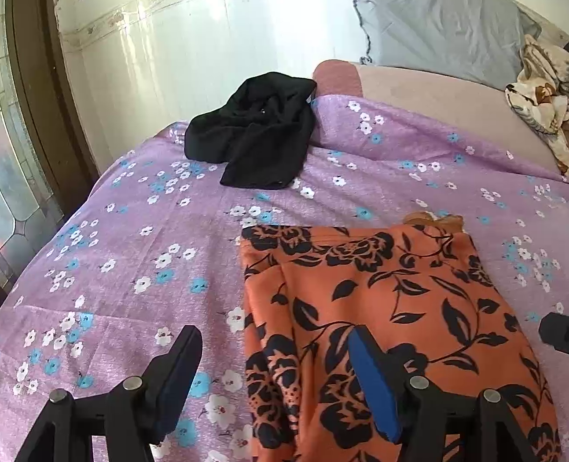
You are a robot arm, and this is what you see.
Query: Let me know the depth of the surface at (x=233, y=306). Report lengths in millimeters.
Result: 247
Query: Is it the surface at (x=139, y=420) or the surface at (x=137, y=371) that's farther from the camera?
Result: surface at (x=137, y=371)
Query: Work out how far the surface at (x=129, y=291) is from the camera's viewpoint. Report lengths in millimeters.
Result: 270
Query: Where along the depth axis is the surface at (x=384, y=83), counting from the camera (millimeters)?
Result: 500
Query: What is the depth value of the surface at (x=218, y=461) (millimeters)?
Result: 126
